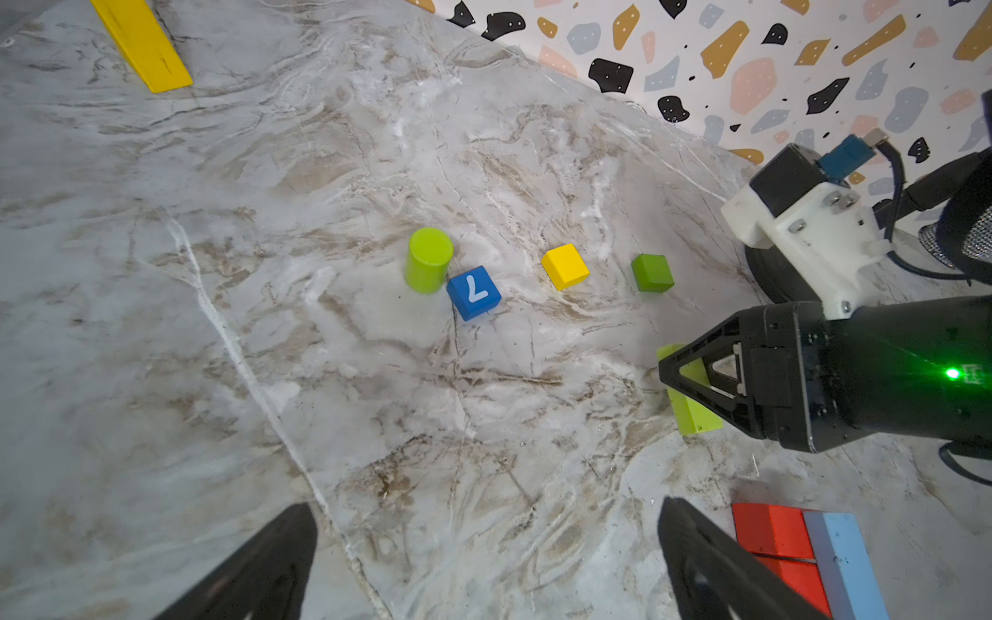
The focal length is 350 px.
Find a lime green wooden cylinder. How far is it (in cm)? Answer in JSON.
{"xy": [428, 259], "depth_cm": 23.1}
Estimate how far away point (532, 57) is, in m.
0.456
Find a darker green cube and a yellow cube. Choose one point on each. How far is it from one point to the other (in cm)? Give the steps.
Darker green cube: pixel (652, 273), depth: about 32.1 cm
Yellow cube: pixel (563, 265), depth: about 29.4 cm
Difference in the image plane: about 8.7 cm
Depth difference = 32.1 - 29.4 = 2.7 cm
Total distance = sqrt(difference in the image plane^2 + depth difference^2) = sqrt(8.7^2 + 2.7^2) = 9.1 cm
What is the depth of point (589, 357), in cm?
28.4
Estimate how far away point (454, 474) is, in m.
0.221
